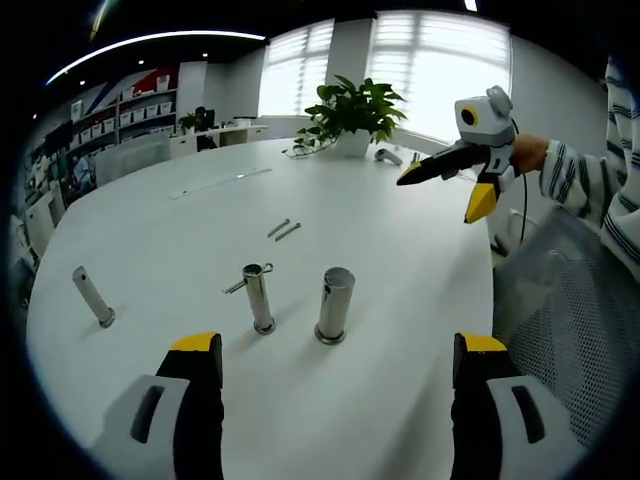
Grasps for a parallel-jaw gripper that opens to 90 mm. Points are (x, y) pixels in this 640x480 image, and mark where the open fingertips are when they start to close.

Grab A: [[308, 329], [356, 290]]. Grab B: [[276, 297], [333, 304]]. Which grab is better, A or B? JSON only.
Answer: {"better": "A", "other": "finger_hits_object"}

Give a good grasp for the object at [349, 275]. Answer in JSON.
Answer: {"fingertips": [[305, 302], [362, 312]]}

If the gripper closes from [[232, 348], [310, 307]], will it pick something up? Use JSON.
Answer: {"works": false, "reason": "misses"}

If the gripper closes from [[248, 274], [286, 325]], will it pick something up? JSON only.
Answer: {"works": true}

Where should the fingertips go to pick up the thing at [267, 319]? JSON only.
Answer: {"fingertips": [[216, 339], [290, 272]]}

